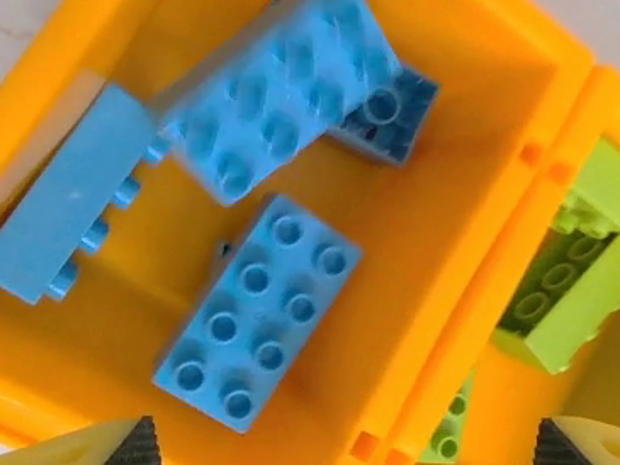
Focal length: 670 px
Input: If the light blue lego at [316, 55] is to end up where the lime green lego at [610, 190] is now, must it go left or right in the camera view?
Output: Right
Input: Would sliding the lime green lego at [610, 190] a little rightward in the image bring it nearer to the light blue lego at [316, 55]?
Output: No
